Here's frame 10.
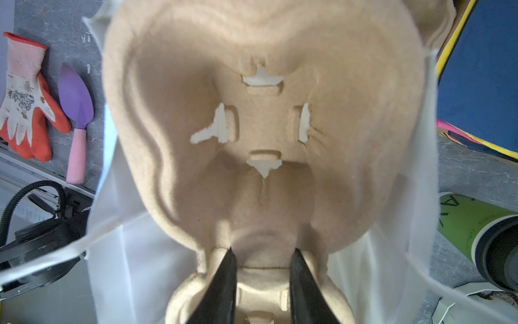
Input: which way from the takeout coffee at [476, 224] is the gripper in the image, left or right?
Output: Left.
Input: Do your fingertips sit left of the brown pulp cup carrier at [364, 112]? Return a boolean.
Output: True
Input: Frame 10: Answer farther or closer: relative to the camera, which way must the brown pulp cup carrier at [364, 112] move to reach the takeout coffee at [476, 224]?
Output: Farther.
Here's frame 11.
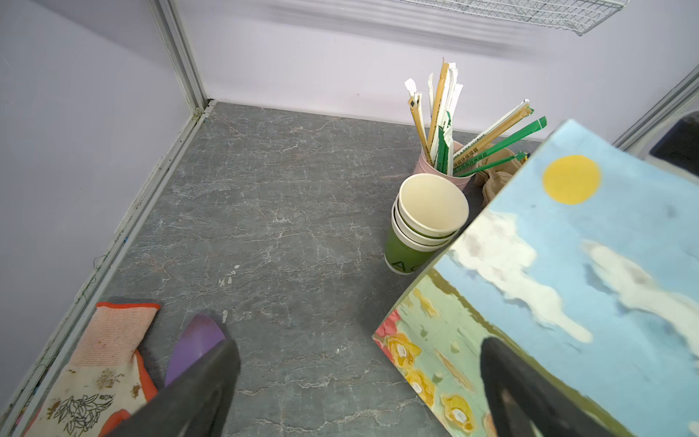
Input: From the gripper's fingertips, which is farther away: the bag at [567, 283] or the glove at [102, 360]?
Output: The glove.
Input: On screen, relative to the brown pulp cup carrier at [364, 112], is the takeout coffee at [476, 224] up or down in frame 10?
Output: Down.
